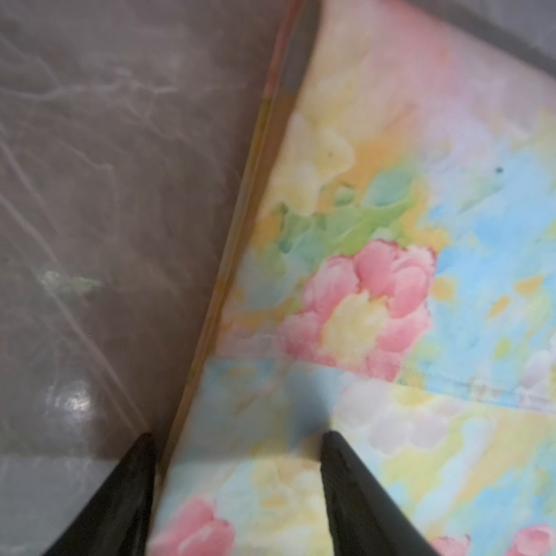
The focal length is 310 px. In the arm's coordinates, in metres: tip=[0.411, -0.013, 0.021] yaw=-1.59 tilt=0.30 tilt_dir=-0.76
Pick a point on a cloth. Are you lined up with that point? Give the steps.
Cloth: at (482, 264)
Spot straight below the gripper: (238, 452)
Offset right in the image ≈ 0.065 m
Offset up in the image ≈ 0.053 m
Image right, in the arm's axes = (cos(yaw), sin(yaw)) = (cos(-1.59), sin(-1.59)) = (-0.019, -1.000)
Image up, in the arm's axes = (-sin(yaw), cos(yaw)) = (1.000, -0.019)
Move = offset right · image right + offset up · image up = 0.065 · (-0.019, -1.000) + 0.053 · (1.000, -0.019) = (0.052, -0.066) m
Goal = tip + move = (0.411, -0.013) + (0.052, -0.066) = (0.463, -0.079) m
Distance to move = √(0.052² + (-0.066)²) = 0.084 m
Lined up (within 0.02 m)? 0.084 ≥ 0.02, so no
